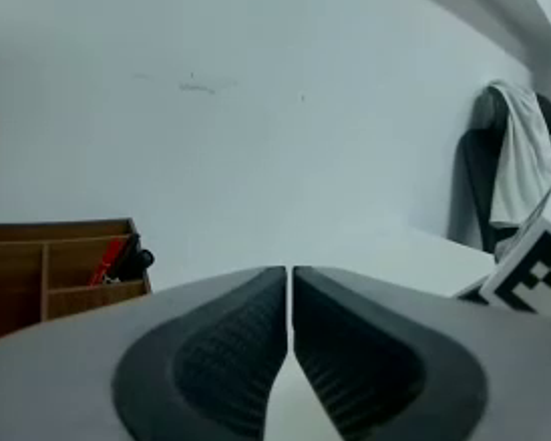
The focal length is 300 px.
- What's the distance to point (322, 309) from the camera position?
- 10.0 centimeters.
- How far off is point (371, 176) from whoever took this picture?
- Depth: 61.5 centimeters.
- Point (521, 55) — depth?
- I'd estimate 108.8 centimeters.
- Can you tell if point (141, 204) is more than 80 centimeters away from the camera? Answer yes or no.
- No
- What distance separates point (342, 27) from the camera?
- Around 45.6 centimeters.
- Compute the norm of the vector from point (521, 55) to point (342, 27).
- Looks like 133.9 centimeters.
